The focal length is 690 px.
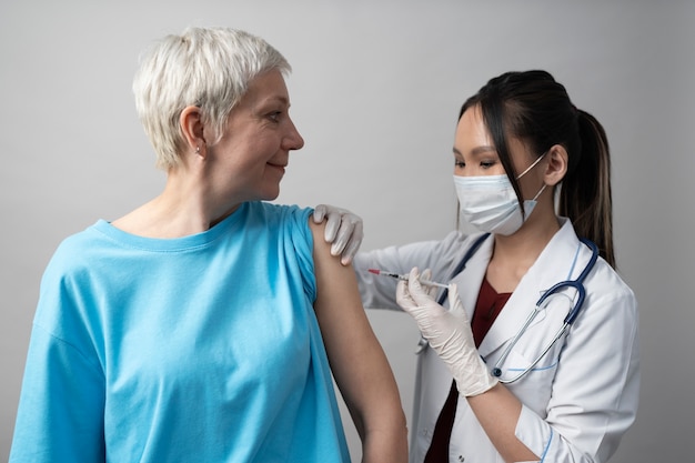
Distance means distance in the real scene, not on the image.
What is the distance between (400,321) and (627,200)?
96 cm

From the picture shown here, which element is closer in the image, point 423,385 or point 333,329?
point 333,329

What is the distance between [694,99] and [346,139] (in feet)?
4.16

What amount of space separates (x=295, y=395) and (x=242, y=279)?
24 centimetres

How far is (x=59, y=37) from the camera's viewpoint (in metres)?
2.46

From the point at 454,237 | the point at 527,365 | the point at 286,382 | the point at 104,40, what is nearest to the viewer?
the point at 286,382

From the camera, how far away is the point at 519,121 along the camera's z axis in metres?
1.60

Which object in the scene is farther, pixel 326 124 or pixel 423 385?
pixel 326 124

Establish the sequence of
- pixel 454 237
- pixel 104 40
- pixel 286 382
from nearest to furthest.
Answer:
pixel 286 382 → pixel 454 237 → pixel 104 40

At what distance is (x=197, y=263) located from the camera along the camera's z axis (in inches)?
50.8

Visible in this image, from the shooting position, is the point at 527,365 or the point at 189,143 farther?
the point at 527,365

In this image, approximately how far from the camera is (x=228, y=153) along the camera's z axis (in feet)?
4.19

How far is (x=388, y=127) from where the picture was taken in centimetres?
254

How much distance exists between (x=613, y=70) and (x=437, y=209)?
81 cm

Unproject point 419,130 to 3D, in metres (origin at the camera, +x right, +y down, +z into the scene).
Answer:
(0.26, -0.37, 2.54)

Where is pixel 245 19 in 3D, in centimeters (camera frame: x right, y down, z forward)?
(-37, -77, 250)

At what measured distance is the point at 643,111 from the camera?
252 centimetres

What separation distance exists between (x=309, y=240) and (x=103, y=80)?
1.49 metres

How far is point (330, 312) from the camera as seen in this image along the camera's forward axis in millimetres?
1357

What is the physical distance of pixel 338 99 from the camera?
253cm

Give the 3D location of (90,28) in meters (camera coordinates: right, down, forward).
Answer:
(-0.92, -0.73, 2.46)

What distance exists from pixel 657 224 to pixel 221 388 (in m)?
1.95

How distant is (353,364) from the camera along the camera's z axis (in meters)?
1.35
